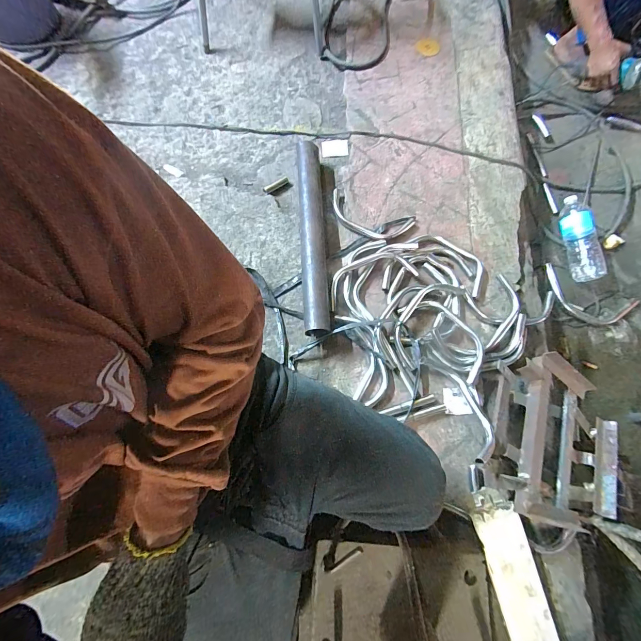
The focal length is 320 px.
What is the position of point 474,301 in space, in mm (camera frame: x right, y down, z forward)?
(372, -46, 784)

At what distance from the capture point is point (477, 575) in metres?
0.56

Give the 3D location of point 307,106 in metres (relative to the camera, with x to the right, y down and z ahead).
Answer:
(-0.040, -0.656, 0.991)

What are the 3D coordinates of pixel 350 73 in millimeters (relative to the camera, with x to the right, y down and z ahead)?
(94, -773, 1012)

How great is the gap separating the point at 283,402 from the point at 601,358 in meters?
0.93

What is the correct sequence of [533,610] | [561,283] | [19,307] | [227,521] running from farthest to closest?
[561,283], [533,610], [227,521], [19,307]

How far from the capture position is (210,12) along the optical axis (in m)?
1.12

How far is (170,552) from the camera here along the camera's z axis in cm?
26.0

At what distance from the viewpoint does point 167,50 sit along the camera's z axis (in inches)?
42.51

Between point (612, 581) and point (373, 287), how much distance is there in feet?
2.87

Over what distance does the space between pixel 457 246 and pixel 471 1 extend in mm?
941

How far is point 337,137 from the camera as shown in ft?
3.12

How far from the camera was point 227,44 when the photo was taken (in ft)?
3.54

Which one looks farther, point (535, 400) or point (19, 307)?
point (535, 400)

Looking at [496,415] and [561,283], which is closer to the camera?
[496,415]

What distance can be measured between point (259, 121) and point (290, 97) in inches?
5.05

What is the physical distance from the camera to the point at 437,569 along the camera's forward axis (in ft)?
1.91

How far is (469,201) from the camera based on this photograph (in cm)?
86.9

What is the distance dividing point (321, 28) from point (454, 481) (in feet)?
4.60

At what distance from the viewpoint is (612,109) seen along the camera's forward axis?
1121 millimetres

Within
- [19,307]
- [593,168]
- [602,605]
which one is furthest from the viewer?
[593,168]

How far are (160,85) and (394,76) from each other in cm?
73.3

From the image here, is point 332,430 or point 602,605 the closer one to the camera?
point 332,430
